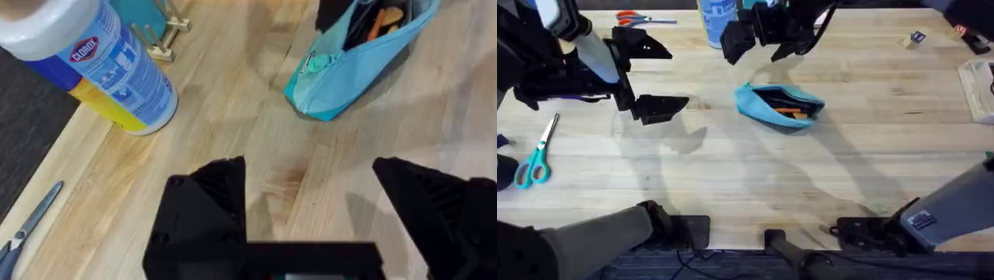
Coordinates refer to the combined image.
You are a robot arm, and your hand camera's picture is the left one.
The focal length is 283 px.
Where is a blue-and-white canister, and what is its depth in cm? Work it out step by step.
Position in the image: (102, 74)
Edges: (68, 91), (118, 15)
Span in pixels = sqrt((118 - 68)^2 + (91 - 15)^2) = 91 px
Real span: about 10.2 cm
Depth = focal length * real span / span in pixels = 283 * 10.2 / 91 = 31.7 cm
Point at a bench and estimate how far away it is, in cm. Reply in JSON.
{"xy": [234, 117], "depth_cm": 42.2}
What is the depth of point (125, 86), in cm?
34.4
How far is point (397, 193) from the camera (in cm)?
15.3
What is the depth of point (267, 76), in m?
0.437
